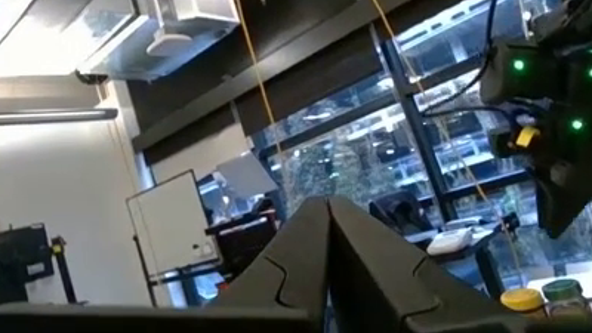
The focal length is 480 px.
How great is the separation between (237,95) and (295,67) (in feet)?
2.008

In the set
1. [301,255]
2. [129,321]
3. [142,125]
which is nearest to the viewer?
[129,321]

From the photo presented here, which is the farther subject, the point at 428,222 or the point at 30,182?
the point at 30,182

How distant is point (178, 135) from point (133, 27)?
140.3 centimetres

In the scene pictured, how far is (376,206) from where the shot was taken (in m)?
3.266

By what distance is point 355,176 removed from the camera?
3764mm

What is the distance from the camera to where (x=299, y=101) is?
12.877ft

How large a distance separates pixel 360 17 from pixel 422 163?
3.779 feet

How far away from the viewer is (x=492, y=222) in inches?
94.57

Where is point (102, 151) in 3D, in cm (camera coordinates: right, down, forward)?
(-192.5, -15.1, 466.3)

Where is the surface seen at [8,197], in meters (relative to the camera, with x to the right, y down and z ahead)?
(-2.453, 0.263, 3.954)

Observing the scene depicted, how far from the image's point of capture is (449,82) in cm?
333.8

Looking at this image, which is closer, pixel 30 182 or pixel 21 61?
pixel 21 61

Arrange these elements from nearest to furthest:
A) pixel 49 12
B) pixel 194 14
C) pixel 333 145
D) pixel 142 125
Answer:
pixel 49 12, pixel 194 14, pixel 333 145, pixel 142 125

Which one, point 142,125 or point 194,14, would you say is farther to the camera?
point 142,125

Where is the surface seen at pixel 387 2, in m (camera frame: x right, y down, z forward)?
(0.637, -1.161, 3.340)

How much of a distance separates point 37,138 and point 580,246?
14.175 feet

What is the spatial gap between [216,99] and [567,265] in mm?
2942

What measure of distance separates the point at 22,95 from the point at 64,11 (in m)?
1.423

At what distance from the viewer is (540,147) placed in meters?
0.561

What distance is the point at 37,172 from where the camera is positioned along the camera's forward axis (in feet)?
13.678

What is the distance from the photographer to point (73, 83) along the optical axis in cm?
452.5

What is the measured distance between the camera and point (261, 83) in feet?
13.269
